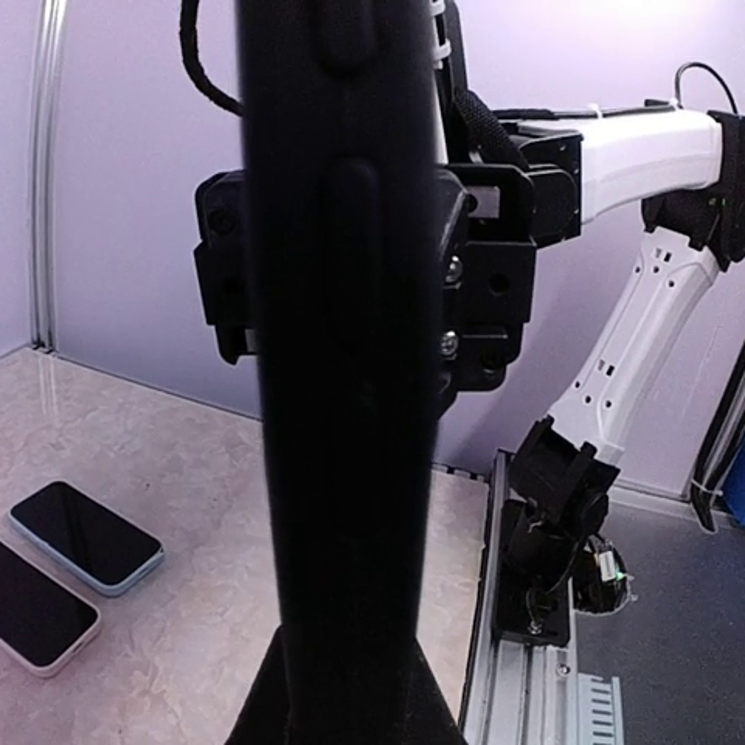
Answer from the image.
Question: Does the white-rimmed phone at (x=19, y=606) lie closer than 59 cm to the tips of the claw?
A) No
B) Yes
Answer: B

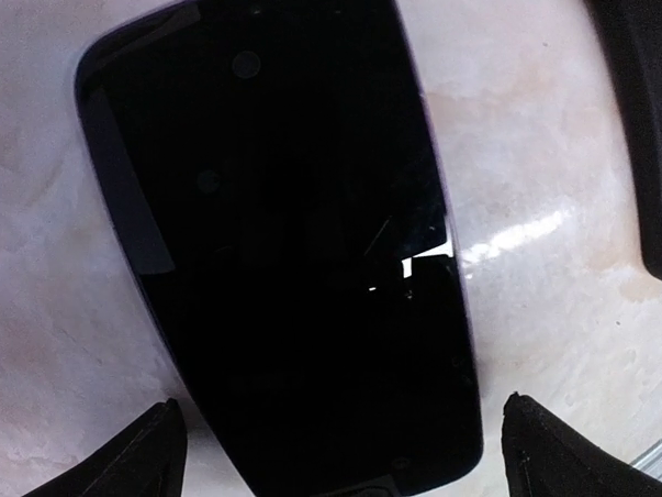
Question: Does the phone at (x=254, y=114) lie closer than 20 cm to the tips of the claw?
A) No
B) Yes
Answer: B

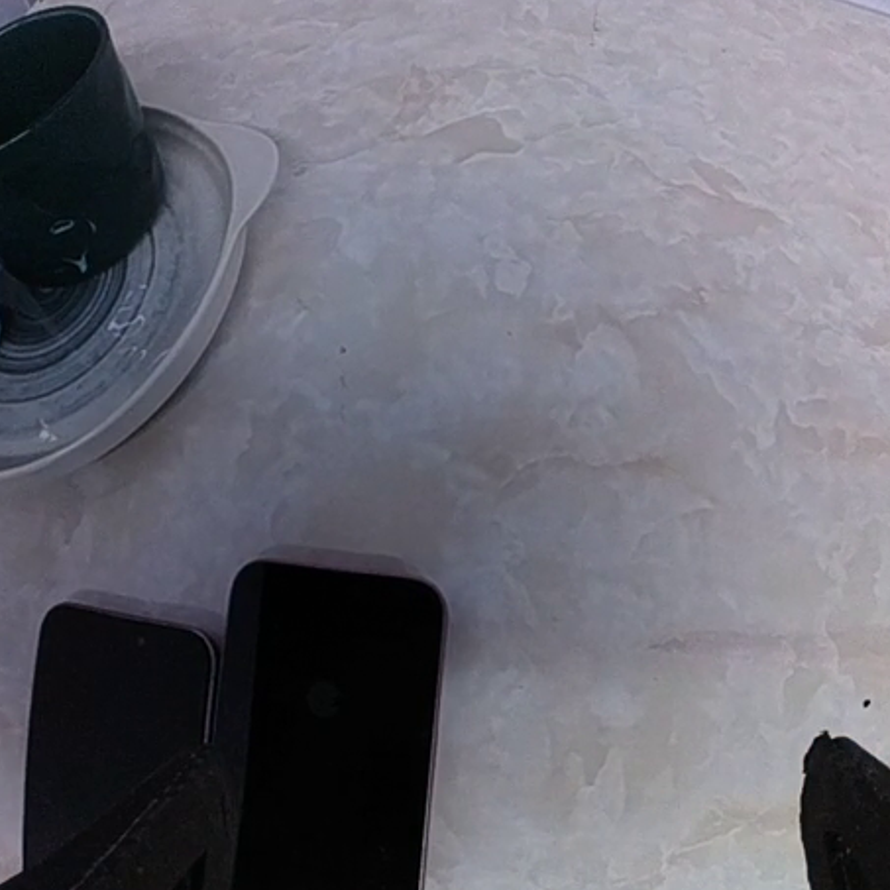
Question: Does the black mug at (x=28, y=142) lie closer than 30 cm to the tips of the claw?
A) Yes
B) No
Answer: A

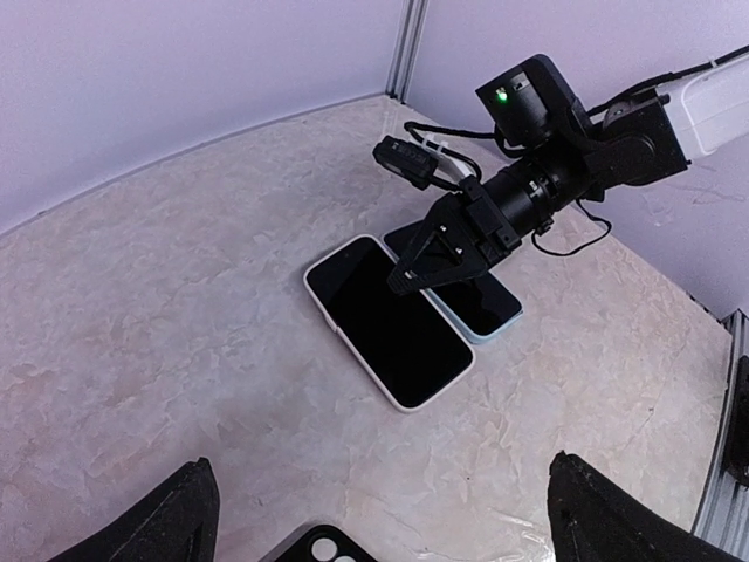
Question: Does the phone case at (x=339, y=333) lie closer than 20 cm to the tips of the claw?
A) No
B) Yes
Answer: A

